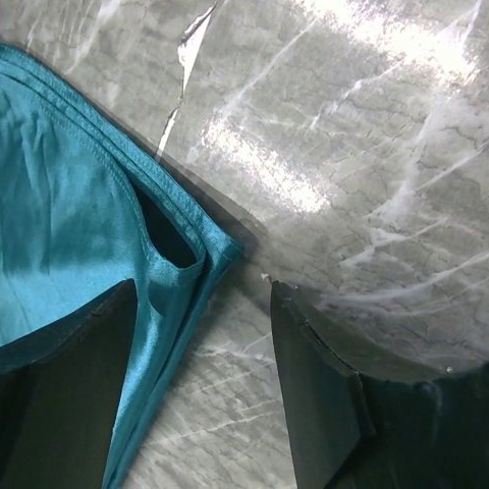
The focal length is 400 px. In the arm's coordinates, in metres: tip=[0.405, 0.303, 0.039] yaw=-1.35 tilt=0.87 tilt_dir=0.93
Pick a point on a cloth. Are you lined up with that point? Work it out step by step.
Cloth: pixel (63, 211)
Where the gripper would land if it went straight down: (217, 284)
Gap right in the picture ~ -0.113 m
Gap up in the picture ~ 0.016 m
Picture right, in the arm's axes = (cos(yaw), sin(yaw)) = (cos(-1.35), sin(-1.35)) = (0.219, -0.976)
Picture up, in the arm's axes = (-sin(yaw), cos(yaw)) = (0.976, 0.219)
Move = gap right * picture right + gap up * picture up = -0.113 * (0.219, -0.976) + 0.016 * (0.976, 0.219) = (-0.009, 0.114) m
New position = tip + move = (0.405, 0.303) + (-0.009, 0.114) = (0.396, 0.417) m
Distance to move = sqrt((-0.009)**2 + 0.114**2) = 0.114 m
Lined up (within 0.02 m)? 0.114 >= 0.02, so no
